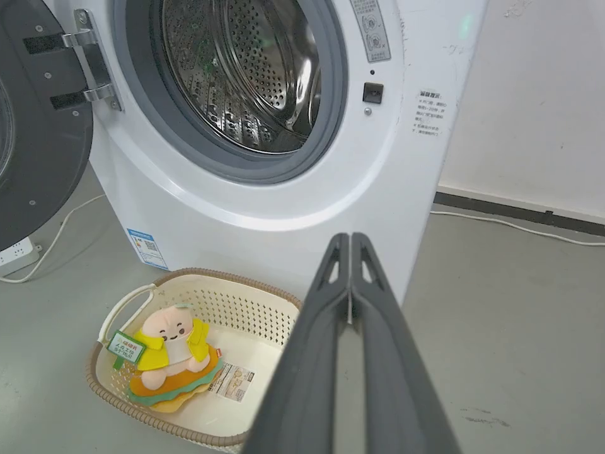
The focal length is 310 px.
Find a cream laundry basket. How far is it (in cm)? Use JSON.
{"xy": [247, 309], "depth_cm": 58.5}
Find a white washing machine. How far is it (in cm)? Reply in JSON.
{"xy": [275, 103], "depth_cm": 79.0}
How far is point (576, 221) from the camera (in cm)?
88.6
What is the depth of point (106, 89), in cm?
45.3
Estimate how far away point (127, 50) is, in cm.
41.5
